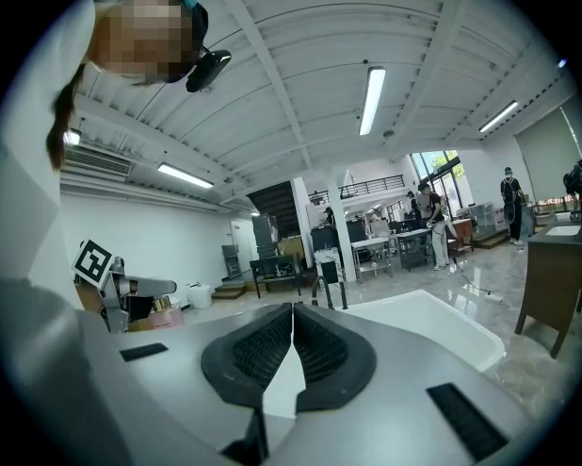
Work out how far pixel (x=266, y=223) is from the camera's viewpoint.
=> Approximately 367.8 cm
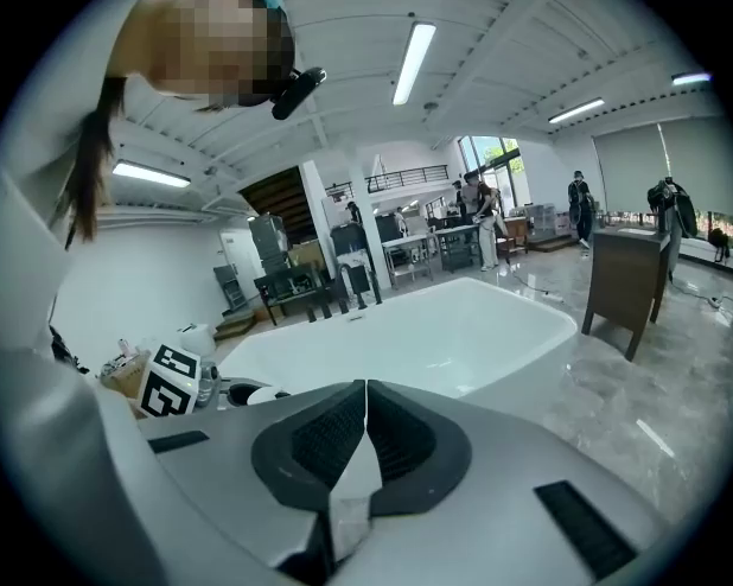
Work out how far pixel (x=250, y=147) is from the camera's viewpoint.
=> Approximately 204.9 cm
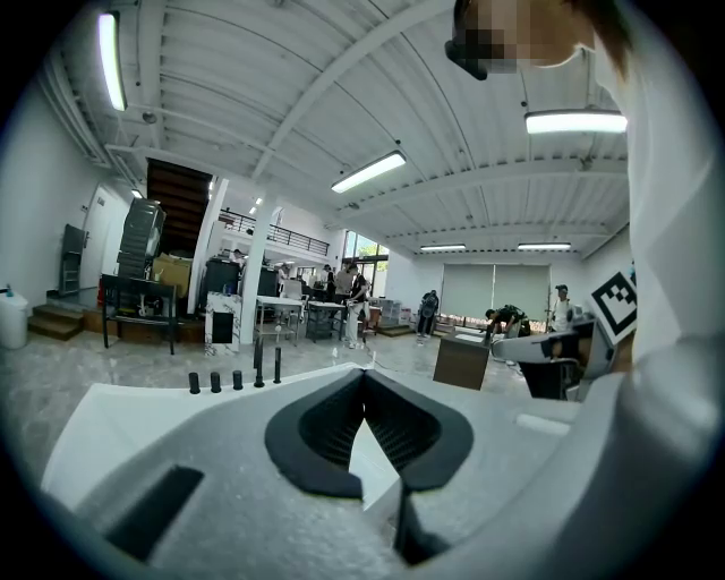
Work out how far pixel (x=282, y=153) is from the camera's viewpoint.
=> Approximately 195.7 cm
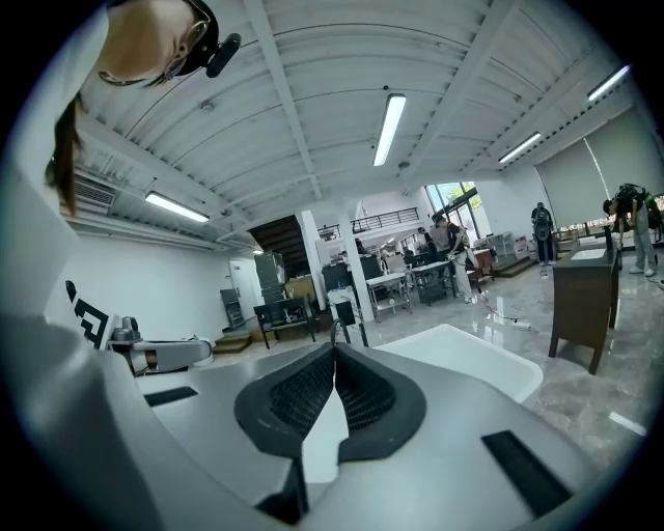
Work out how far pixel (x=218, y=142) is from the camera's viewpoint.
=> Approximately 128.9 cm
